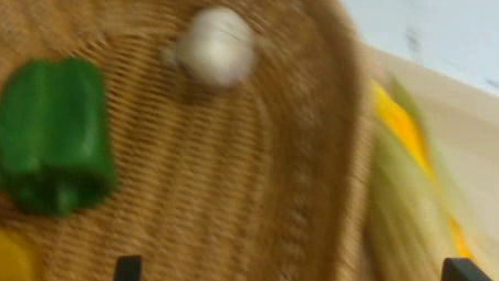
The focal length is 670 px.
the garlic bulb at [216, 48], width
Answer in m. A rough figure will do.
About 0.04 m, judging by the image.
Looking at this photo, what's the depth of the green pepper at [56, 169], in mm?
Approximately 343 mm.
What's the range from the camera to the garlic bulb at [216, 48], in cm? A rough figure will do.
The camera is 39 cm from the garlic bulb at [216, 48].
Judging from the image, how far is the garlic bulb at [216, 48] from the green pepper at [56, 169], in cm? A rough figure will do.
12 cm or so.
